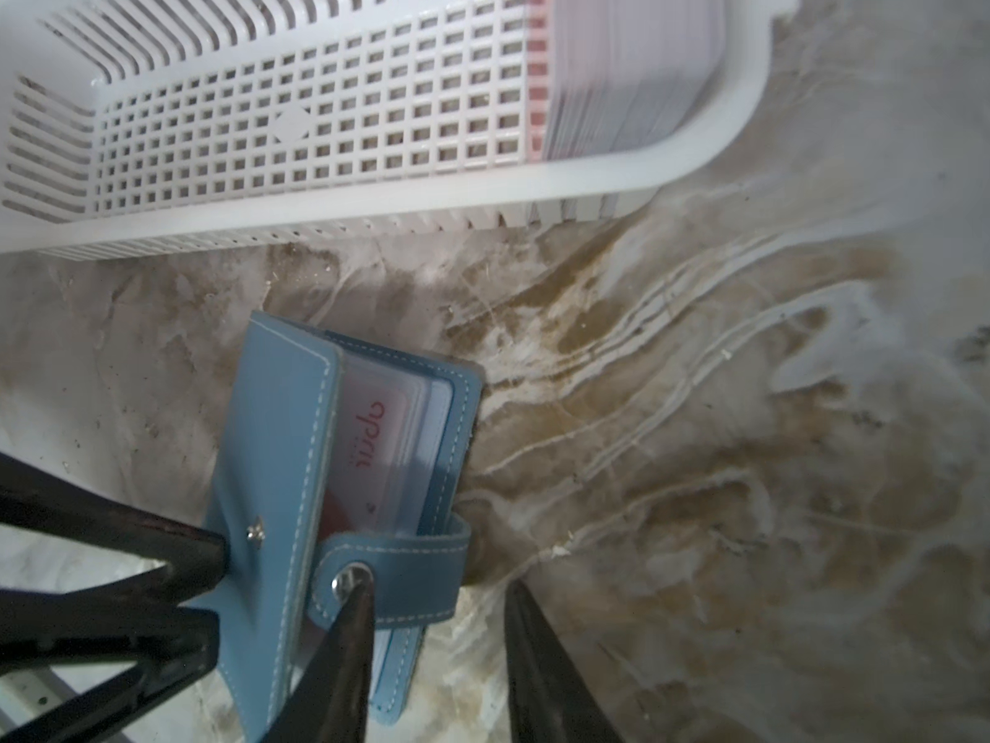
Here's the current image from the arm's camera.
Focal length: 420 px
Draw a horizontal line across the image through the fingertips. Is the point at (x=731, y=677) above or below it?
The point at (x=731, y=677) appears below the fingertips in the image.
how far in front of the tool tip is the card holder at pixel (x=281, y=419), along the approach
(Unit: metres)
0.032 metres or so.
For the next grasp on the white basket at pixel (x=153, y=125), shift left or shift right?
Left, that's it.
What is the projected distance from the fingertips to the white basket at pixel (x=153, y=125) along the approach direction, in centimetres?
Approx. 15.0 centimetres.
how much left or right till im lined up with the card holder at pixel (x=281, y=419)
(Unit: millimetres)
I'd say 40 millimetres left.
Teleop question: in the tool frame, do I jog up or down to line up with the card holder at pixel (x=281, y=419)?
For pointing at the card holder at pixel (x=281, y=419), the required vertical shift in gripper coordinates is up.
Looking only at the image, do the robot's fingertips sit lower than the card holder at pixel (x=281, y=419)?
Yes.
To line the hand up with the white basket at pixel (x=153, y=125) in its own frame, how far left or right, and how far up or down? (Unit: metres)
It's 0.124 metres left and 0.095 metres up in the gripper's frame.
